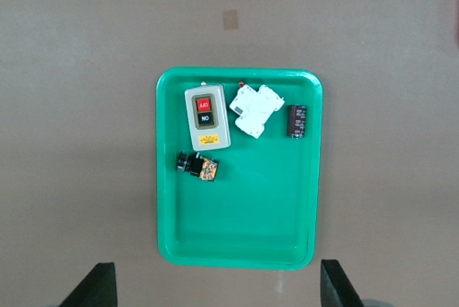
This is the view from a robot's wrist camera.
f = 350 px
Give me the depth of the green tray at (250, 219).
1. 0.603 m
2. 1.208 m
1.

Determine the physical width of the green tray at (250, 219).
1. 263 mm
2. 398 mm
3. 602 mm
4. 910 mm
1.

